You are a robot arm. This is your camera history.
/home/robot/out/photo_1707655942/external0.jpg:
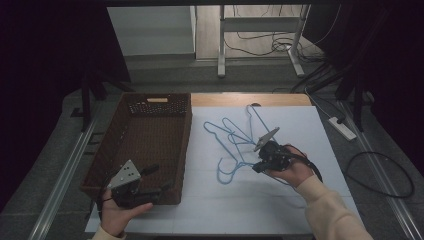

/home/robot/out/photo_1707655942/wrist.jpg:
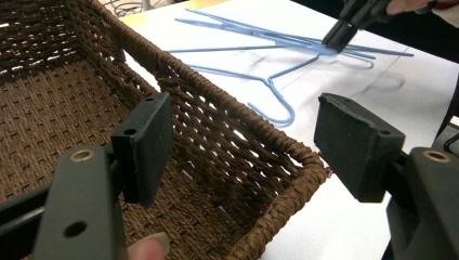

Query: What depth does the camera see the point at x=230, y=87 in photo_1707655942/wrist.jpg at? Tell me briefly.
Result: Its depth is about 0.351m.
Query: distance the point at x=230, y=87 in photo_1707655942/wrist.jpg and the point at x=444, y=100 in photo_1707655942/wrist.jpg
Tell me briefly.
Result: Close to 0.353m.
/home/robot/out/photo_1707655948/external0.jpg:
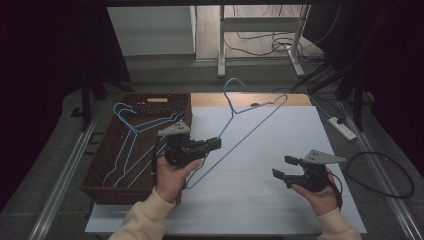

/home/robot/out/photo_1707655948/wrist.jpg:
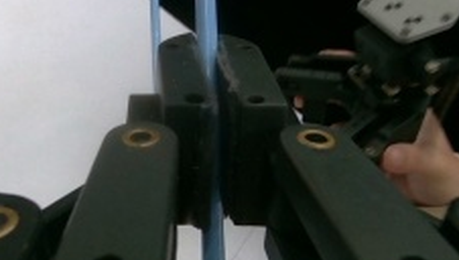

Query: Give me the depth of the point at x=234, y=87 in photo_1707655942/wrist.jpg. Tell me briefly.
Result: Estimated at 0.352m.
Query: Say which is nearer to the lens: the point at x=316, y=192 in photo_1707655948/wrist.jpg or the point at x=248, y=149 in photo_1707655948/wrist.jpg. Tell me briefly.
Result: The point at x=316, y=192 in photo_1707655948/wrist.jpg sits closer.
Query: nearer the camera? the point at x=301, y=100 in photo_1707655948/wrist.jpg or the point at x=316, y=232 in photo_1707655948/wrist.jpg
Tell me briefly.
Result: The point at x=316, y=232 in photo_1707655948/wrist.jpg is nearer the lens.
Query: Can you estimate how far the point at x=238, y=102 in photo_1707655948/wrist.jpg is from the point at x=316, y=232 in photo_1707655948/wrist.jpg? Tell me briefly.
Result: My estimate is 0.031m.
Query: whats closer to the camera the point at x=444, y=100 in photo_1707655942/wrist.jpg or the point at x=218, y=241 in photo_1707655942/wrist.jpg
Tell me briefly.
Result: The point at x=218, y=241 in photo_1707655942/wrist.jpg is closest.
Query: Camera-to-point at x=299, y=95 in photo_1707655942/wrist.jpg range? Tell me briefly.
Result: About 0.352m.
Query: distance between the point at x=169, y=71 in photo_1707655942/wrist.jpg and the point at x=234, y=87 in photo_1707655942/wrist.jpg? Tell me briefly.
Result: Just about 0.172m.
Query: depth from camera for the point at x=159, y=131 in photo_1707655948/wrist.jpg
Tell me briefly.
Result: Close to 0.081m.
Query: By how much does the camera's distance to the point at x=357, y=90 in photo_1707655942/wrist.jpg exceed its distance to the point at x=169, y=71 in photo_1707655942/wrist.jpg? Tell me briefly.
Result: Estimated 0.188m.
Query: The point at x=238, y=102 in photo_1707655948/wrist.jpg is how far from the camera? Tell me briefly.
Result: About 0.088m from the camera.
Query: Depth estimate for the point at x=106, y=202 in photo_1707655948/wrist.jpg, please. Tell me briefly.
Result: About 0.063m.
